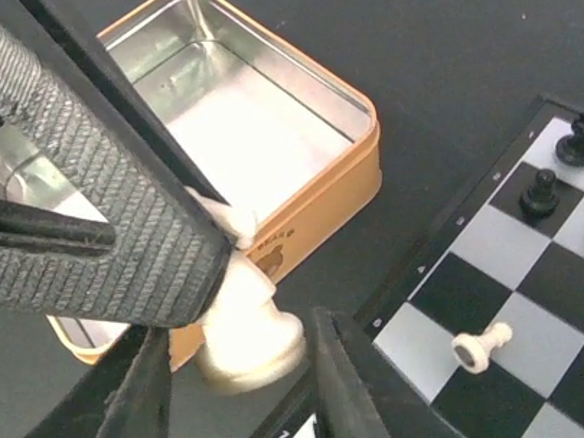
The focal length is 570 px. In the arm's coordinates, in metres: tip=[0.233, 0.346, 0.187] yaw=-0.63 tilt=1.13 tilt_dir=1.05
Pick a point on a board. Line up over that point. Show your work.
Board: at (578, 407)
Spot straight below the gripper: (241, 344)
Gap right in the image: about 0.097 m
Gap up in the image: about 0.022 m, ignoring height (the point only appears below the landing spot because of the viewpoint)
Image right, in the arm's axes = (cos(yaw), sin(yaw)) = (cos(-0.63), sin(-0.63)) = (0.808, -0.589)
Image up, in the arm's axes = (-sin(yaw), cos(yaw)) = (0.589, 0.808)
Move = gap right * image right + gap up * image up = 0.097 * (0.808, -0.589) + 0.022 * (0.589, 0.808) = (0.091, -0.039) m
Goal = tip + move = (0.233, 0.346) + (0.091, -0.039) = (0.324, 0.307) m
Distance to move = sqrt(0.091^2 + (-0.039)^2) = 0.099 m
Lined up already (within 0.02 m)? 0.099 >= 0.02, so no
